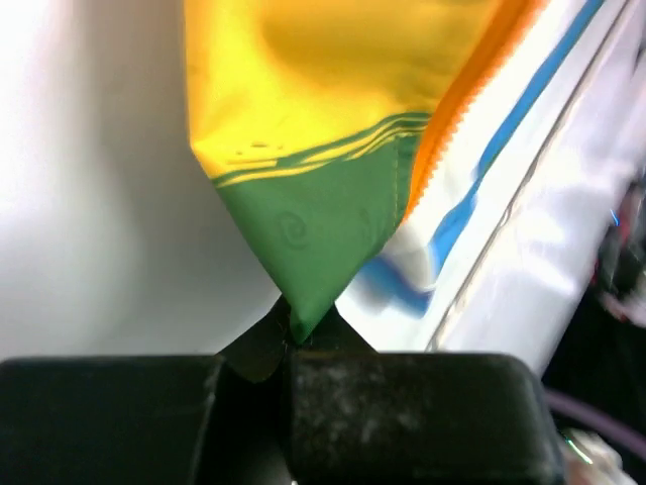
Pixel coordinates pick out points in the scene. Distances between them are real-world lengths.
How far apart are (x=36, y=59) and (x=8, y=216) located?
0.035 m

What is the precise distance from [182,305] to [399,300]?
0.488ft

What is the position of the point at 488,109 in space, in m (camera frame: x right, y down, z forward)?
(0.098, -0.081, 0.239)

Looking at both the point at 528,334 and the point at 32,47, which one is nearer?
the point at 32,47

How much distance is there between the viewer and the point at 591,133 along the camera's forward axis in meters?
0.447

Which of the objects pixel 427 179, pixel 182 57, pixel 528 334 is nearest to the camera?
pixel 182 57

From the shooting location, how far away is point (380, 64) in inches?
5.38

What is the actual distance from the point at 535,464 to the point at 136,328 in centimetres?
12.1

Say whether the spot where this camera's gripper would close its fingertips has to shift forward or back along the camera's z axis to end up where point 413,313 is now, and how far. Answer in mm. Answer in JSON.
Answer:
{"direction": "forward", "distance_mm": 125}

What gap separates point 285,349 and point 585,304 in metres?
1.249

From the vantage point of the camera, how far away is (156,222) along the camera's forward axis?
115 mm

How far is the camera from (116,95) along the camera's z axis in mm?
96

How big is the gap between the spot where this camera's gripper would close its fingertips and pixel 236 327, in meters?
0.033

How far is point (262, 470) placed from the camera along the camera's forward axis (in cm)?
6.3

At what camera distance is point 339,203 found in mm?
116

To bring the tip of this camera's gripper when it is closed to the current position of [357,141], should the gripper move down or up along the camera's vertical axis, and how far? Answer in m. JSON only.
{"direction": "up", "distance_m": 0.052}

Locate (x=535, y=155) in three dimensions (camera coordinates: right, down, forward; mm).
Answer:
(183, -77, 344)

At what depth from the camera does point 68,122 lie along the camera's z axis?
9.1 centimetres

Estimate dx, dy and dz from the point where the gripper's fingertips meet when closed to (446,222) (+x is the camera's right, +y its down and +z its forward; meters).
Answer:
(0.081, -0.031, 0.096)

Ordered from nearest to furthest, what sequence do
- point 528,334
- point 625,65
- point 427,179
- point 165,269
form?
point 165,269 → point 427,179 → point 625,65 → point 528,334

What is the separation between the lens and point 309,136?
0.116 m

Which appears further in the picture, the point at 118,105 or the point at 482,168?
the point at 482,168

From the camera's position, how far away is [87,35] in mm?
88

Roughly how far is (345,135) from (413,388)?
104mm

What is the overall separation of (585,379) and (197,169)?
3.920ft

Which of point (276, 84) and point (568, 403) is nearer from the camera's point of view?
point (276, 84)

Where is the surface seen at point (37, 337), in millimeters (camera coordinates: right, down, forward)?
(-76, 25, 103)
